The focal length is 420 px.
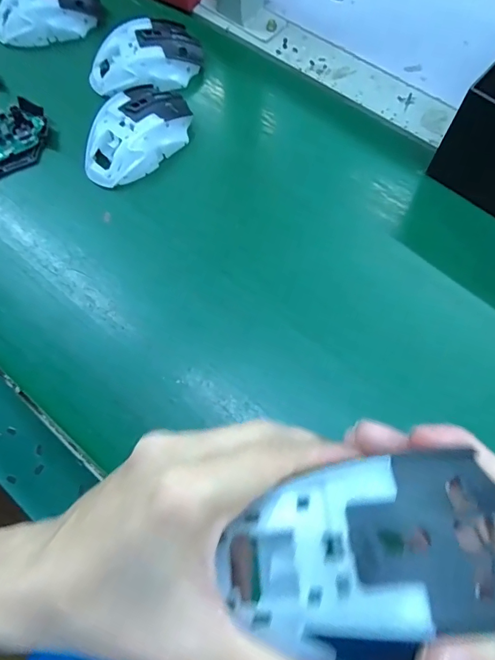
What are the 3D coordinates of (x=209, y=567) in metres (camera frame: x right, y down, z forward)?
(-0.013, 0.082, 0.146)

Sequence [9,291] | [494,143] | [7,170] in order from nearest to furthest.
[494,143]
[9,291]
[7,170]

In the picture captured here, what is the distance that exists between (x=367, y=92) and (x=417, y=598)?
43.4 centimetres

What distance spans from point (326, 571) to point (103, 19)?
0.565 meters

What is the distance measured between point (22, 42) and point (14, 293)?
29.8 centimetres

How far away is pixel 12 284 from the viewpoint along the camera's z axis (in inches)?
14.15

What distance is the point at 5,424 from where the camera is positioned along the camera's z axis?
324mm

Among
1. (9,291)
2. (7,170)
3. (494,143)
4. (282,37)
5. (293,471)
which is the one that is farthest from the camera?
(282,37)

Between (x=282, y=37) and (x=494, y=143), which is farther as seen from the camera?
(x=282, y=37)

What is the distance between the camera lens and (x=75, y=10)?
449 mm

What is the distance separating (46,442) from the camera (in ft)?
1.046

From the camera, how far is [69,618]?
14.4cm

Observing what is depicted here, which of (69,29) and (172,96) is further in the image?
(69,29)

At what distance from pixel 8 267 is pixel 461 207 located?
0.407m

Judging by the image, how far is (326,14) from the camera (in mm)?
466

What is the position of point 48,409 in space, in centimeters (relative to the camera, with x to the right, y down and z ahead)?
(-15.7, 6.3, 33.4)

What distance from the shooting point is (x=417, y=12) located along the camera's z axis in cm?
46.1

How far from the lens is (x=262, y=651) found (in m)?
0.143

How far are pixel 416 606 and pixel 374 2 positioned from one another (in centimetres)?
56.9

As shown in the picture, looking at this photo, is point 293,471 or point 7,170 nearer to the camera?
point 293,471

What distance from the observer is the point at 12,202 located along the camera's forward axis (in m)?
0.399

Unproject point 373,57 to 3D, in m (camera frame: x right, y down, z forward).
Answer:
(0.131, -0.282, 0.440)

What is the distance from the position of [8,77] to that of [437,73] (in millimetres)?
441
